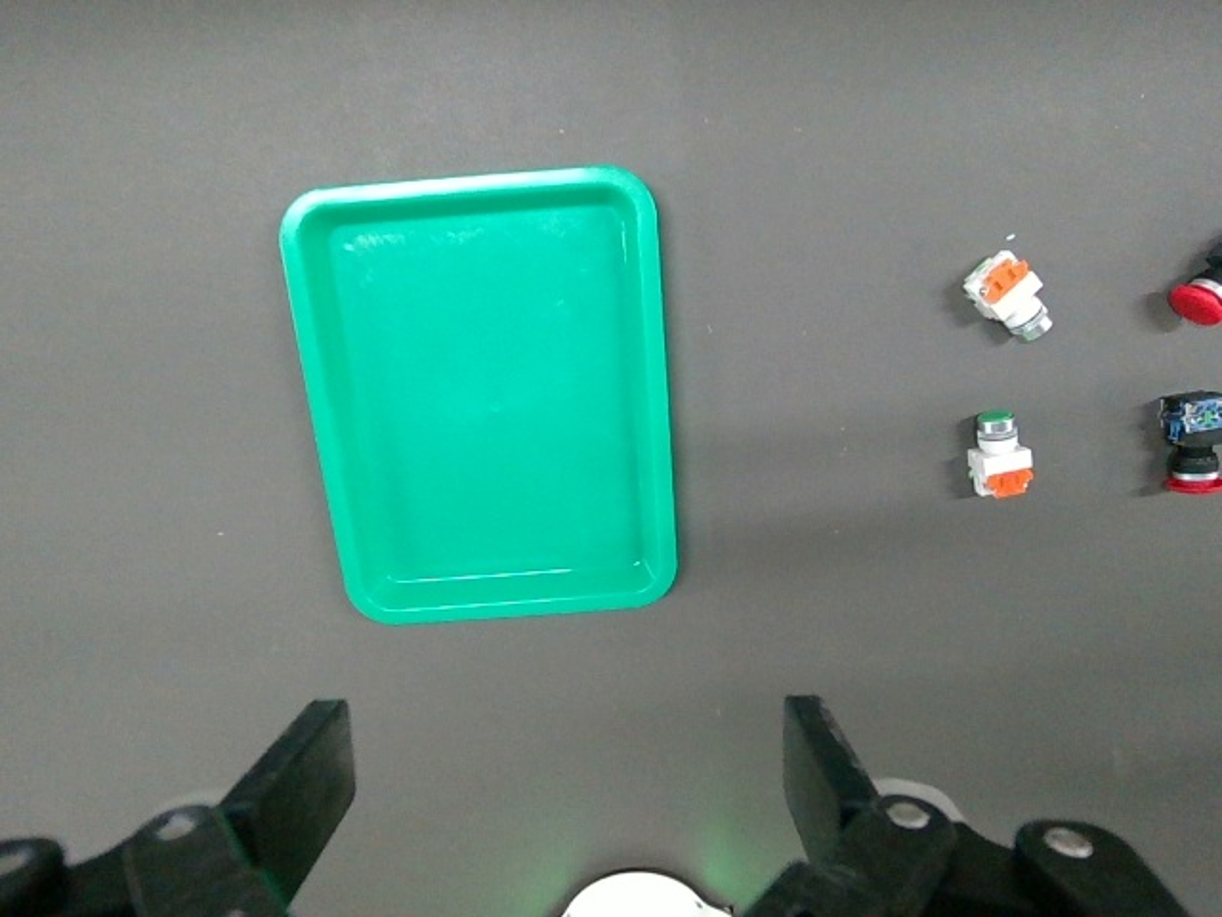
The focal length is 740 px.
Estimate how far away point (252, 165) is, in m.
0.53
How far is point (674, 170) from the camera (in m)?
0.53
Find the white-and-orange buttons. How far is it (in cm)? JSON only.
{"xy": [1005, 293], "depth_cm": 52.8}
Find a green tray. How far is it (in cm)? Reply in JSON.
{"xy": [478, 390], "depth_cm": 57.2}
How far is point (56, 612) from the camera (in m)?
0.62
